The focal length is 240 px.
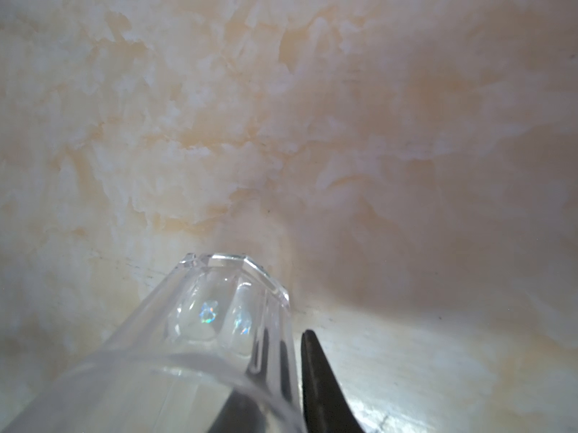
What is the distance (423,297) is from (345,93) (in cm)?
9.4

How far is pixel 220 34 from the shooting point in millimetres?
135

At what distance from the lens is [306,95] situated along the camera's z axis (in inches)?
4.74

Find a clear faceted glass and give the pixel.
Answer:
(210,318)

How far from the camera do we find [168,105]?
15.0 cm

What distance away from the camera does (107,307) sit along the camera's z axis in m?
0.177

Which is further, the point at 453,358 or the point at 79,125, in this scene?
the point at 79,125

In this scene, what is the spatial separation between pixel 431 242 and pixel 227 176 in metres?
0.107

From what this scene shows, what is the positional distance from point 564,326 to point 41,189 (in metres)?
0.334

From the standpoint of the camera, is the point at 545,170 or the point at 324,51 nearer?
the point at 545,170

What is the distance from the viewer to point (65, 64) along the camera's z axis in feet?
0.598

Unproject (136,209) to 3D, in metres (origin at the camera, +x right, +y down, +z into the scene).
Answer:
(-0.104, -0.005, 0.163)

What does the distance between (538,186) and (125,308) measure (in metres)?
0.234

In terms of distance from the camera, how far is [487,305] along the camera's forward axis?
3.97 inches

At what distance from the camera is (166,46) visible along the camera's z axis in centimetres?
14.8

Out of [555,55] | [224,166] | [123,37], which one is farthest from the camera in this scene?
[123,37]

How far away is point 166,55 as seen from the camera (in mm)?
149

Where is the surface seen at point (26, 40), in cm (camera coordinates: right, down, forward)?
(-22.8, -14.3, 19.9)
